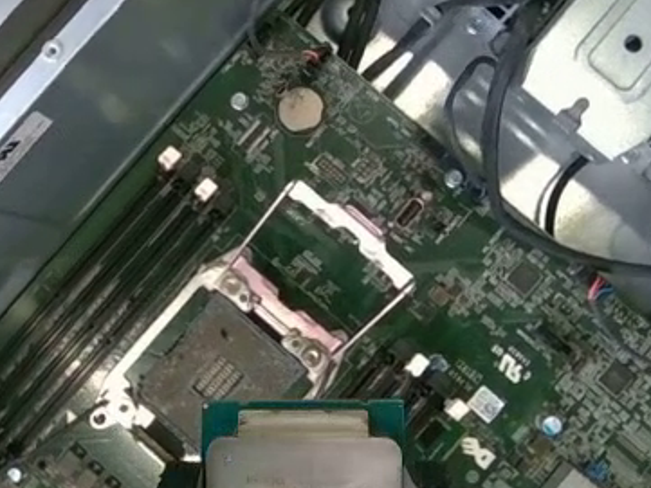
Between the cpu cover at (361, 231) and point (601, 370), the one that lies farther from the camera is point (601, 370).
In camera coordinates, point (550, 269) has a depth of three hundred twenty-four millimetres.
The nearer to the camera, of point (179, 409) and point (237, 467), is point (237, 467).
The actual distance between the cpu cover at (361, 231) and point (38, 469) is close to one hundred seventy-six millimetres.
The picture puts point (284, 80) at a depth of three hundred eighteen millimetres.
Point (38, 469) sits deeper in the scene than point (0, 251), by forty-eight millimetres.
